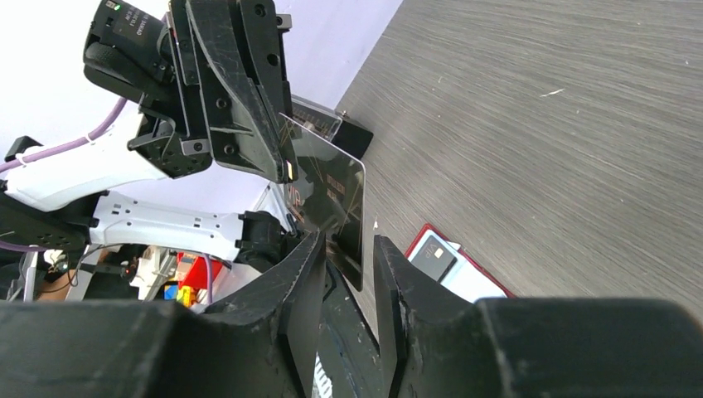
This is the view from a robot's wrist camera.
- Let me know the depth of the surface at [324, 42]. Answer in a sentence.
- From where the picture was taken, the surface at [324, 42] is about 29.9 in away.
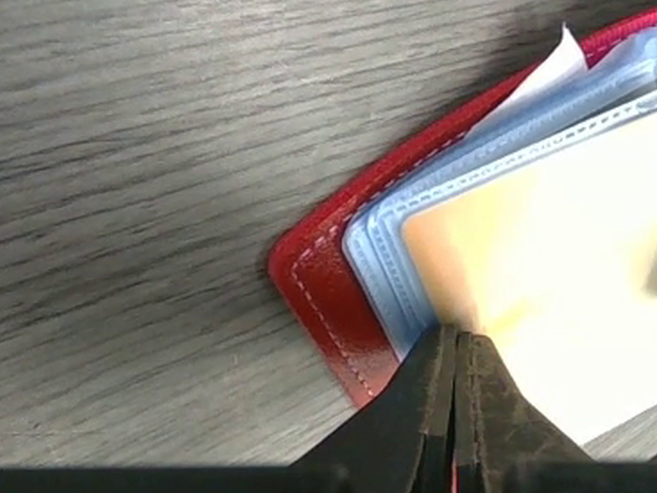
- Let me know the depth of the surface at [292, 49]. Answer in a sentence.
- From where the picture was taken, the surface at [292, 49] is about 4.3 in away.
